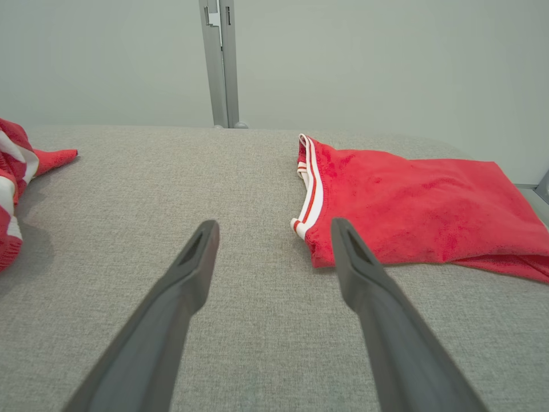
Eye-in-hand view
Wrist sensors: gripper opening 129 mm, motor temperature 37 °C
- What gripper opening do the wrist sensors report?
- 129 mm
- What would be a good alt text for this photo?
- Two gray gripper fingers reach over a gray textured surface with a red fabric item on the right and a red-and-white one at the left edge.
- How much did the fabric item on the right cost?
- I can't tell its price from the photo.
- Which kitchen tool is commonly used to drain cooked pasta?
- A colander
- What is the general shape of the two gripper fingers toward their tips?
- Long and tapered
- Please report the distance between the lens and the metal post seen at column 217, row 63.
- 64.8 centimeters.
